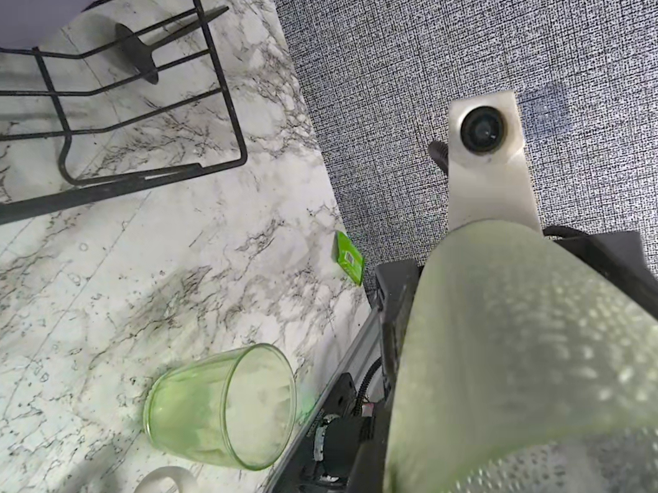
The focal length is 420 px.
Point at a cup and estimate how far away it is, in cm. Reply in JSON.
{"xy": [219, 410], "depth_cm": 27.6}
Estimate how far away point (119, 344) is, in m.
0.31
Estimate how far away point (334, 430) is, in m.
0.49
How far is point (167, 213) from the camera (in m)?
0.37
